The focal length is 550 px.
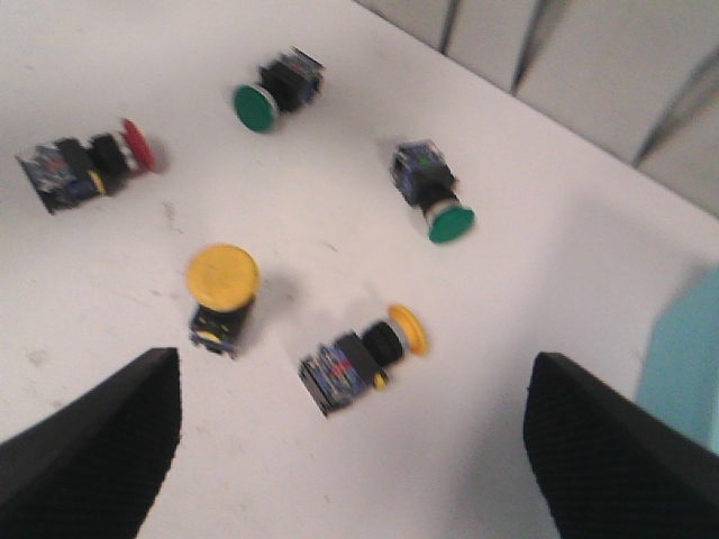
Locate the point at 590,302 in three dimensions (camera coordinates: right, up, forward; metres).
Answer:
(0.181, -0.036, 0.430)

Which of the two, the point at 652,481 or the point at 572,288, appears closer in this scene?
the point at 652,481

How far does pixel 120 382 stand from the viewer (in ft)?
0.311

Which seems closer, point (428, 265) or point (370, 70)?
point (428, 265)

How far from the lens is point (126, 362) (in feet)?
1.122

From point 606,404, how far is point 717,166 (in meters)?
0.461

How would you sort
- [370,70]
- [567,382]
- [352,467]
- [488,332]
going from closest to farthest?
1. [567,382]
2. [352,467]
3. [488,332]
4. [370,70]

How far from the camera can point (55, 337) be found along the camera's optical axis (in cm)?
34.1

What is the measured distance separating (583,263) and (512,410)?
14.5 cm

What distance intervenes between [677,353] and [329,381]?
0.222 meters

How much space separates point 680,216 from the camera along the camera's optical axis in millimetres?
493

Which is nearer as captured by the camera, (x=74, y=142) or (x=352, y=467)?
(x=352, y=467)

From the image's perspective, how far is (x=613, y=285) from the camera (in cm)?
44.3

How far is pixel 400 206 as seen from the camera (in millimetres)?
443

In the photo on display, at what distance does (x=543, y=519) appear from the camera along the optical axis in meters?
0.343

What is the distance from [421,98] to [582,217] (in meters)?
0.177

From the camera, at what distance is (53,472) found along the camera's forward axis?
0.229ft

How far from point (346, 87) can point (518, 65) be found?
15.7cm

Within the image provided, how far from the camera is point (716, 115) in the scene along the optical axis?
42.8 cm

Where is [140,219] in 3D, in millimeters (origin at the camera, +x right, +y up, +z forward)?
(-152, 26, 393)

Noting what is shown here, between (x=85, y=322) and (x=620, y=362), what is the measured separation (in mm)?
370

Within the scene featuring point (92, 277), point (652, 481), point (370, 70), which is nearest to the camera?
point (652, 481)

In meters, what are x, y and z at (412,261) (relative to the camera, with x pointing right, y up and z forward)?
(0.043, -0.003, 0.419)
